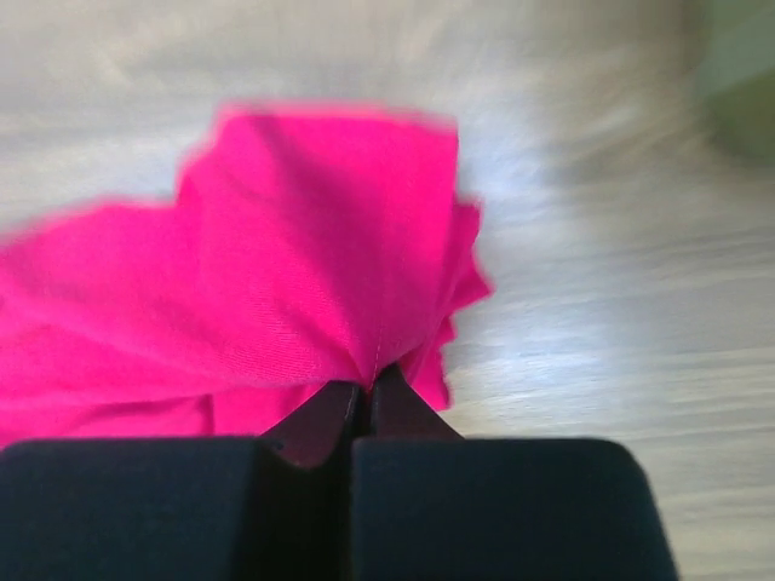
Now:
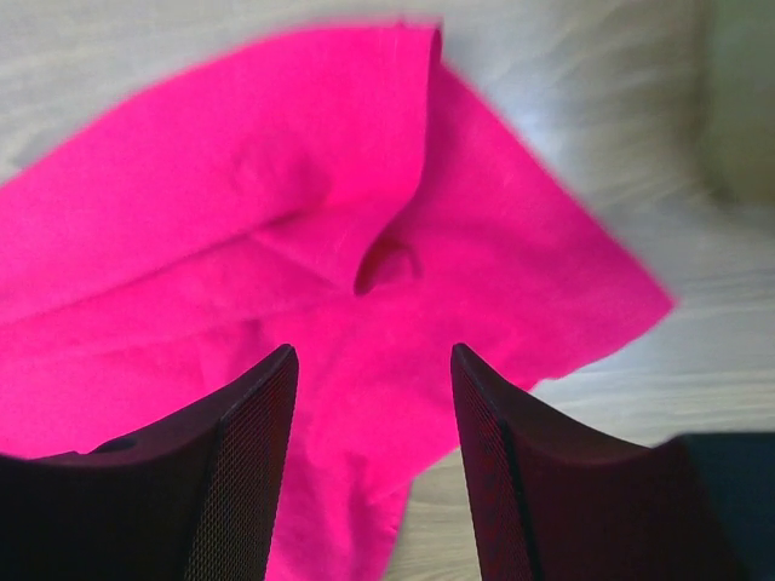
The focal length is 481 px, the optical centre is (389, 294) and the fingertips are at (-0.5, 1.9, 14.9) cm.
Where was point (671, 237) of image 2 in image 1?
[662, 191]
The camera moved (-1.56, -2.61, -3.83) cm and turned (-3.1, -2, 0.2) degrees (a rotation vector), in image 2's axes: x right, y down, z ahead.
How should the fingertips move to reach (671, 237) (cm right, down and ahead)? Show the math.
Match in image 1: (662, 191)
Lens distortion: small
Corrected for the turn = (662, 191) rotated by (3.1, 2, -0.2) degrees = (688, 160)
Shift in y = 160 - 237 = -77 px
Pixels from centre = 160 - 294 = -134 px
Depth = (focal length * move down - pixels from centre * move ahead) / shift = (481 * (-2.61) - (-134) * (-3.83)) / (-77) = (-1255.41 - 513.22) / (-77) = -1768.63 / (-77) = 23.0 cm
Right of the camera = (x - centre x) * depth / focal length = (671 - 389) * 23.0 / 481 = 13.5 cm
Down from the camera = (y - centre y) * depth / focal length = (237 - 294) * 23.0 / 481 = -2.7 cm
Offset = (right, down, depth) - fingertips = (13.5, -2.7, 23.0) - (-0.5, 1.9, 14.9) = (14.0, -4.6, 8.1) cm
Between the fingers? no
